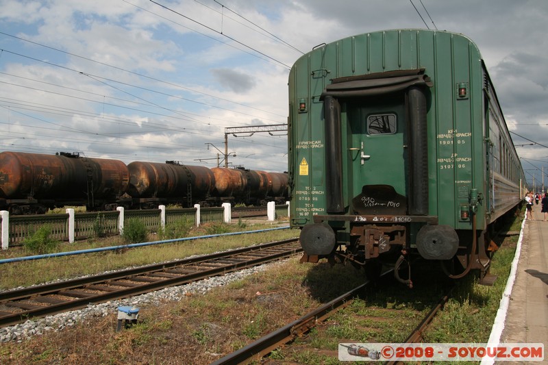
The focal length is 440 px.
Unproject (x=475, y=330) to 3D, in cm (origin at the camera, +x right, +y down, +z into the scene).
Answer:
(254, 187, 560)

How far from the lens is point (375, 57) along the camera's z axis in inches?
256

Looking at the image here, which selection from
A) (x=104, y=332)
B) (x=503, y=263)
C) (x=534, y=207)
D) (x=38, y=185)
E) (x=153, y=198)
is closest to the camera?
(x=104, y=332)

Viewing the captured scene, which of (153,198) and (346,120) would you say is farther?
(153,198)

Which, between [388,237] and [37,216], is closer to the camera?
[388,237]

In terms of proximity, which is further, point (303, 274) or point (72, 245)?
point (72, 245)

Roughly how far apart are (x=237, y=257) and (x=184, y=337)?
23.5 feet

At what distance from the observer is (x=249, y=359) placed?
4668 millimetres

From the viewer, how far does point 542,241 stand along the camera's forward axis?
50.4ft

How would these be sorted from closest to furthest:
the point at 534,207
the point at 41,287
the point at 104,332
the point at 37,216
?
the point at 104,332, the point at 41,287, the point at 37,216, the point at 534,207

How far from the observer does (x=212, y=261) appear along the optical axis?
12.1m

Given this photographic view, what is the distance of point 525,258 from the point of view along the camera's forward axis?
11641 mm

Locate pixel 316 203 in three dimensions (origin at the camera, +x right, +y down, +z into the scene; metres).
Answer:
(0.65, 0.32, 6.89)

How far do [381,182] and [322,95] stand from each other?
5.10 feet

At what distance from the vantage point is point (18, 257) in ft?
40.0

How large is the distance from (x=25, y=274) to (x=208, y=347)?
6.54 metres

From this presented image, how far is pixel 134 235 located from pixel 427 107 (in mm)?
11848

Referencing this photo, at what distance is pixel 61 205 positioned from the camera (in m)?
21.2

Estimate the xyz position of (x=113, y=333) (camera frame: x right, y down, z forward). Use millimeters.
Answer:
(-2076, 1948, 5742)

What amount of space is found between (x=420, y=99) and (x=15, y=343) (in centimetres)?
609

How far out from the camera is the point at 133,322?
603cm

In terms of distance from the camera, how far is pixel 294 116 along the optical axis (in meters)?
7.13

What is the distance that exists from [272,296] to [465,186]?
363 centimetres
